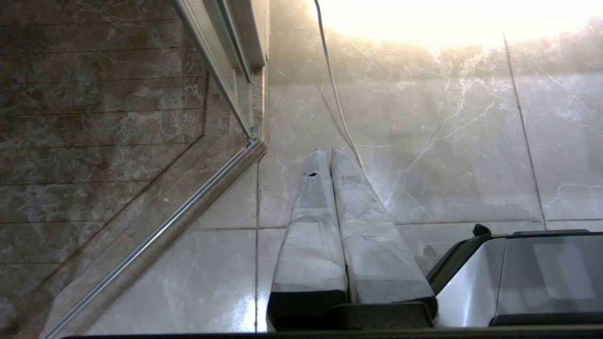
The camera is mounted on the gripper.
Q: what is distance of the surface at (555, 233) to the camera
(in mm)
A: 319 mm
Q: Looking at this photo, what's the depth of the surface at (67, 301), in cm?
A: 54.7 cm
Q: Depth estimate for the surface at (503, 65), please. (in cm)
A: 67.2 cm
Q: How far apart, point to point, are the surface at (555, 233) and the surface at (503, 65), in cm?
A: 50.9 cm
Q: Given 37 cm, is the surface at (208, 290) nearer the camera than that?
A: No
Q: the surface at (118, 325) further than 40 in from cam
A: No
